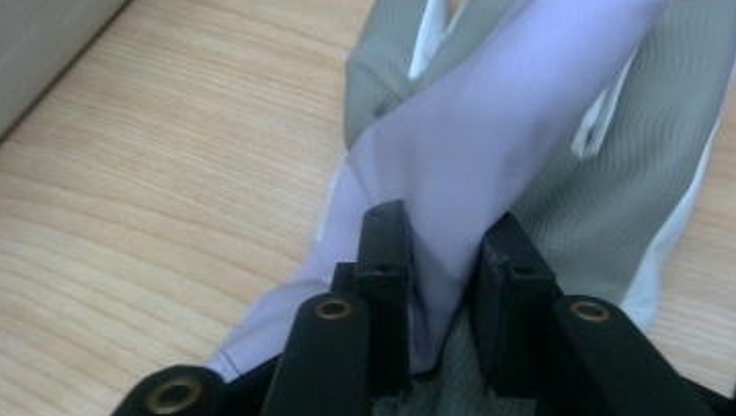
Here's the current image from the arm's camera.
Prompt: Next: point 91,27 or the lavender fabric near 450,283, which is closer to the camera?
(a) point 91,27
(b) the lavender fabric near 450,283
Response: (b) the lavender fabric near 450,283

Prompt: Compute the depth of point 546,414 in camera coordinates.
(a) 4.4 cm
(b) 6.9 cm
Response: (b) 6.9 cm

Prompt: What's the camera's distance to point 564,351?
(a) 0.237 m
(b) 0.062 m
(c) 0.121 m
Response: (b) 0.062 m

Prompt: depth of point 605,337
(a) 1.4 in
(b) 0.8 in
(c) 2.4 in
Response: (c) 2.4 in

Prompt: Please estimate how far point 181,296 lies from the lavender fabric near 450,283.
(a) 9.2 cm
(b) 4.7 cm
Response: (a) 9.2 cm

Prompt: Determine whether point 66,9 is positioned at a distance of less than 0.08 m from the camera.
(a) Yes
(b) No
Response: (b) No

